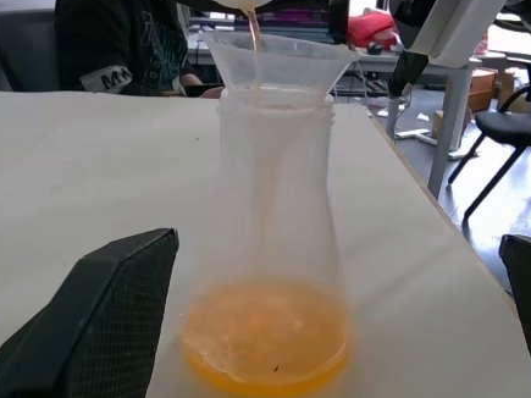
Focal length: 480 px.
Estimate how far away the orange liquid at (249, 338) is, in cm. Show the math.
True span ≈ 8.3 cm
Opposite edges: (181, 338), (347, 338)
Span in pixels = 347 − 181 = 166 px
Depth = focal length × true span / span in pixels = 480 × 8.3 / 166 = 24.0 cm
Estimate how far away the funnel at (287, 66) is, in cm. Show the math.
True span ≈ 4.5 cm
Opposite edges: (213, 58), (342, 73)
Span in pixels = √((342 − 213)² + (73 − 58)²) = 130 px
Depth = focal length × true span / span in pixels = 480 × 4.5 / 130 = 16.6 cm
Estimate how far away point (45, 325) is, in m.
0.062
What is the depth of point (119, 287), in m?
0.071
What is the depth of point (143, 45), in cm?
97.6
